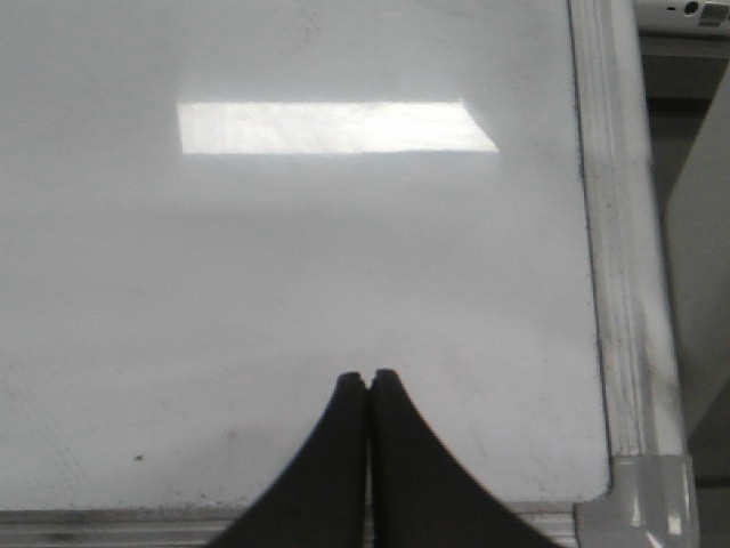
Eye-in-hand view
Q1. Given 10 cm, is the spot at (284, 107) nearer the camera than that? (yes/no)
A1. No.

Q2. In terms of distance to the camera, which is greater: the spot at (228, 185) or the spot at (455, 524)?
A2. My answer is the spot at (228, 185).

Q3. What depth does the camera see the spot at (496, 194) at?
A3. 17.5 cm or so.

